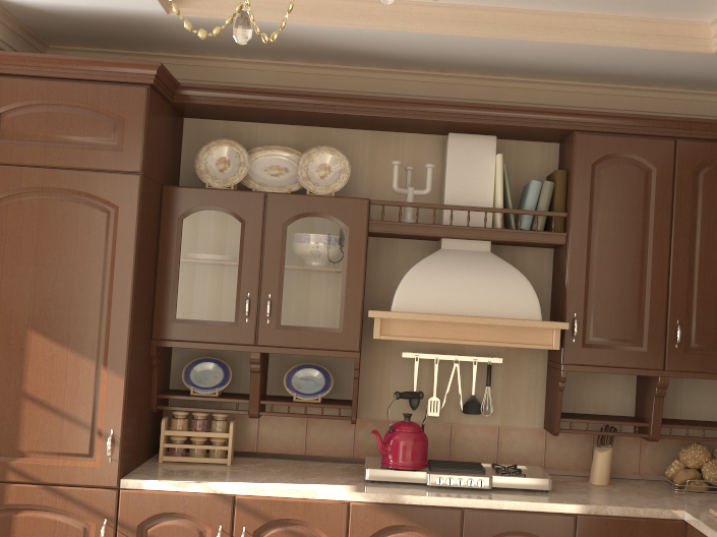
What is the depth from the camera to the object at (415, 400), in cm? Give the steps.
Edges: (418, 359), (412, 408)
True size across the line of sight ≈ 20.8 cm
Size in pixels = √((418 - 412)² + (408 - 359)²) = 49 px
Focal length ≈ 900 px
Depth = focal length · true size / size in pixels = 900 · 20.8 / 49 = 382.0 cm
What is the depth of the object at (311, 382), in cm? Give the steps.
Edges: (283, 381), (333, 381)
True size across the line of sight ≈ 20.2 cm
Size in pixels = 333 - 283 = 50 px
Depth = focal length · true size / size in pixels = 900 · 20.2 / 50 = 363.6 cm
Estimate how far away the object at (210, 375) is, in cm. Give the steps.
Edges: (182, 375), (231, 375)
True size across the line of sight ≈ 20.0 cm
Size in pixels = 231 - 182 = 49 px
Depth = focal length · true size / size in pixels = 900 · 20.0 / 49 = 367.3 cm
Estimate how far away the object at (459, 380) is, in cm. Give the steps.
Edges: (457, 360), (441, 410)
True size across the line of sight ≈ 21.8 cm
Size in pixels = √((457 - 441)² + (410 - 360)²) = 52 px
Depth = focal length · true size / size in pixels = 900 · 21.8 / 52 = 377.3 cm
